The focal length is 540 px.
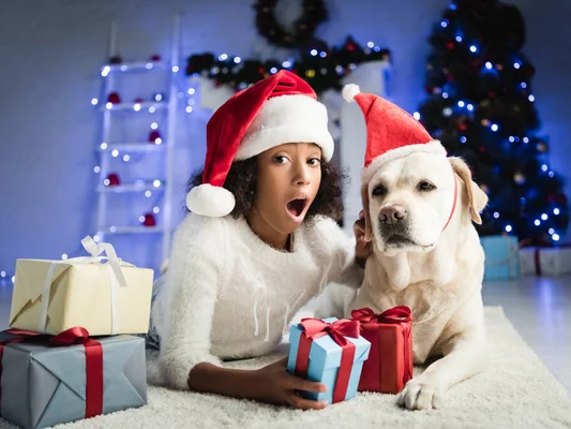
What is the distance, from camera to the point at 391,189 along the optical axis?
1451mm

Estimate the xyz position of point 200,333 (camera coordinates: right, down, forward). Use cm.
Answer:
(-21, 29, 133)

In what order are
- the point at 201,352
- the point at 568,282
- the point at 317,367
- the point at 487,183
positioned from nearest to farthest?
the point at 317,367 → the point at 201,352 → the point at 568,282 → the point at 487,183

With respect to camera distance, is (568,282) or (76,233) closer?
(568,282)

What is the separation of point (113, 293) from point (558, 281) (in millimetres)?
3632

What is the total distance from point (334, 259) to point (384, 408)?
67 cm

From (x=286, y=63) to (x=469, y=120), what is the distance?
1813mm

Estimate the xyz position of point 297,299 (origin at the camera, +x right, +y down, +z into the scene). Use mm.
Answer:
(36, 259, 1626)

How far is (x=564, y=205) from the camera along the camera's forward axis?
182 inches

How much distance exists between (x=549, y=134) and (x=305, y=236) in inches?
176

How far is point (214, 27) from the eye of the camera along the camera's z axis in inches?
226

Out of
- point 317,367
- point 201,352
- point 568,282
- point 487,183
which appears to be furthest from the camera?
point 487,183

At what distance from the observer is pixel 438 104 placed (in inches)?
183

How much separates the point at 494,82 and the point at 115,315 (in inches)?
170

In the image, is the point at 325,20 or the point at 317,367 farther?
the point at 325,20

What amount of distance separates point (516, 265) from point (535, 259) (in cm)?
23

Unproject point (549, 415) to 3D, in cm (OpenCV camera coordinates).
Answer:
(51, 39, 103)

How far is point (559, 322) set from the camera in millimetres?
2238

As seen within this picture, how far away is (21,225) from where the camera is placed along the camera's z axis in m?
5.95

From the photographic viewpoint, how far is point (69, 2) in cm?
606

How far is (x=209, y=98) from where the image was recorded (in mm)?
5242

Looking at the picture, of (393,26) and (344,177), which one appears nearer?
(344,177)

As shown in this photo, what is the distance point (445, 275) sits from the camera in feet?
4.77
